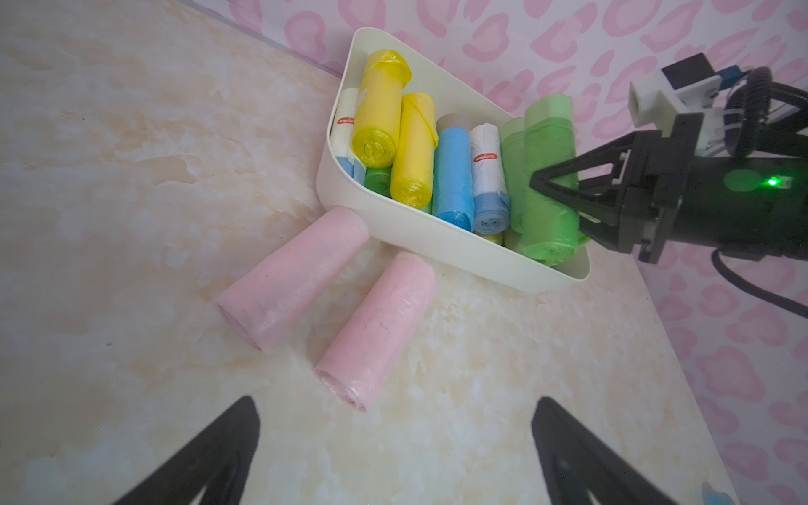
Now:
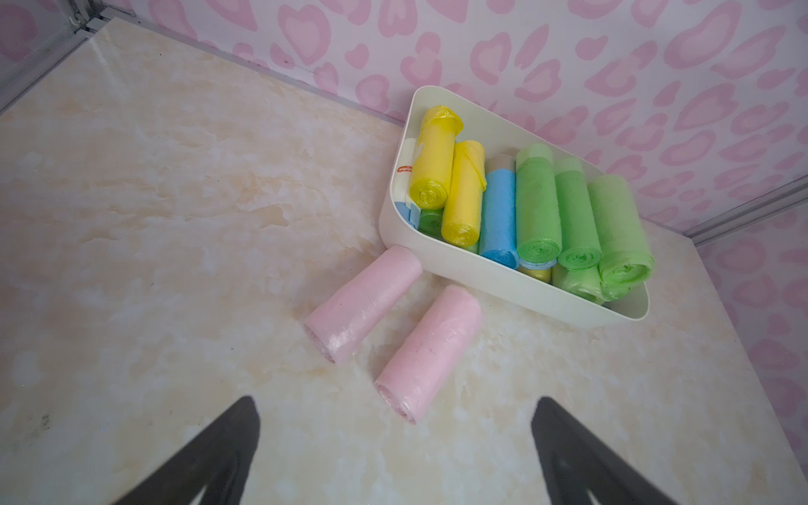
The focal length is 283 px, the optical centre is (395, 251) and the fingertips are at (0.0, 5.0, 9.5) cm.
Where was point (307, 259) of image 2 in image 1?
[223, 225]
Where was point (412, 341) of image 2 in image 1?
[359, 316]
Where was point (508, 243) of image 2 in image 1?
[463, 204]
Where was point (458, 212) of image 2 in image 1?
[408, 167]
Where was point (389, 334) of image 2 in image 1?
[332, 310]
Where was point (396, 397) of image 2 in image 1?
[341, 382]
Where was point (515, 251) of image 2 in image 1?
[470, 214]
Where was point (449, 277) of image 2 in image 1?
[399, 244]
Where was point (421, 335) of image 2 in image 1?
[369, 309]
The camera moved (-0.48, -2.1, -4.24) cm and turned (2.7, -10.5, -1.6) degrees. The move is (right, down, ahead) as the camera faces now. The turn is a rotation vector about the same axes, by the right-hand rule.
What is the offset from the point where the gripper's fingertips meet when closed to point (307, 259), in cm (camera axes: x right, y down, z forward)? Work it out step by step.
In image 1: (223, 225)
Lens distortion: small, but non-square pixels can throw off triangulation
Estimated depth ~ 31.4 cm
Right of the camera = (x - centre x) * depth / focal length = (307 - 395) * 31.4 / 283 = -9.8 cm
Down from the camera = (y - centre y) * depth / focal length = (259 - 251) * 31.4 / 283 = 0.9 cm
Offset = (right, down, depth) - fingertips = (-9.8, 0.9, 31.4) - (0.0, 5.0, 9.5) = (-9.8, -4.1, 21.9) cm
Is that point where the fingertips would close? no
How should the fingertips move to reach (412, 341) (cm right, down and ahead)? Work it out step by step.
In image 1: (359, 316)
Lens distortion: small, but non-square pixels can throw off triangulation
Estimated depth ~ 27.9 cm
Right of the camera ~ 1.7 cm
Down from the camera ~ 8.3 cm
Offset = (right, down, depth) - fingertips = (1.7, 8.3, 27.9) - (0.0, 5.0, 9.5) = (1.7, 3.3, 18.4) cm
Is that point where the fingertips would close? no
